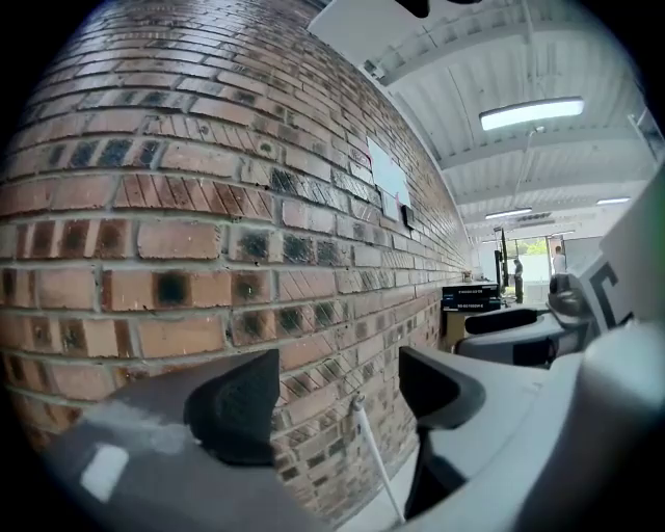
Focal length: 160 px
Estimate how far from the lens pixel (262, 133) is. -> I'd estimate 8.6 in.
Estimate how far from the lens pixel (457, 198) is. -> I'd estimate 108.1 in.
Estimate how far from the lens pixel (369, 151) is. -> I'd estimate 17.9 in.
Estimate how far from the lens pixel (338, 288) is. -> I'd estimate 12.4 in.
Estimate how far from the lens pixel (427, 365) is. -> I'd estimate 2.4 in.
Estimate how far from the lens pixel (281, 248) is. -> I'd estimate 9.4 in.
